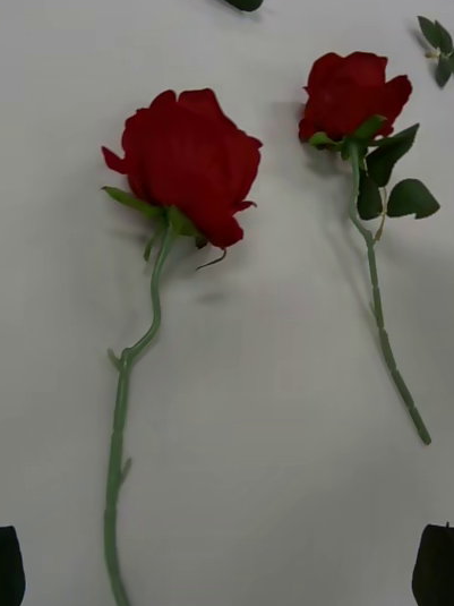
distance camera point column 309, row 17
[centimetres]
44.7 centimeters
I need to know which of point column 80, row 590 and point column 246, row 222 is farther from the camera.
point column 246, row 222
what's the real distance point column 80, row 590 to point column 194, row 376
[centimetres]
11.9 centimeters
Point column 119, row 84 is how far from the camera in centimetres?
30.0 centimeters
What's the range from the camera to point column 291, row 0 in centimetres?
43.9 centimeters
Compute the depth of point column 385, row 585 in camera coordinates. [centimetres]
28.1 centimeters
Point column 194, row 376 is how far from the camera in centimetres?
25.9 centimeters
